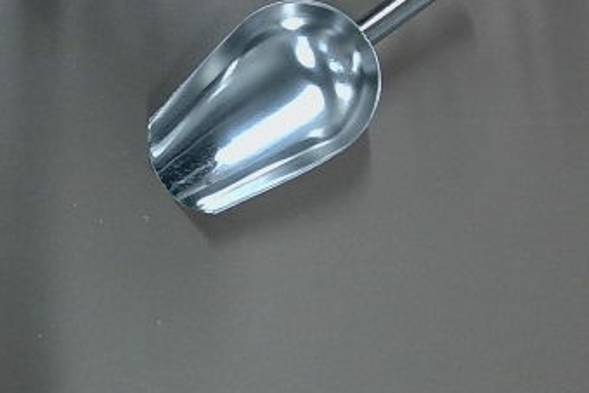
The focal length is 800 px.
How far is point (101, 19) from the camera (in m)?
0.510
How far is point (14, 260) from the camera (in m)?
0.479
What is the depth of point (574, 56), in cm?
52.5
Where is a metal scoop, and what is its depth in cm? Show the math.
Location: (286, 92)
Edges: (268, 6), (373, 111)
Span in pixels = √((373 − 268)² + (111 − 6)²) = 148 px
True span ≈ 8.9 cm
Depth = focal length × true span / span in pixels = 800 × 8.9 / 148 = 48.1 cm
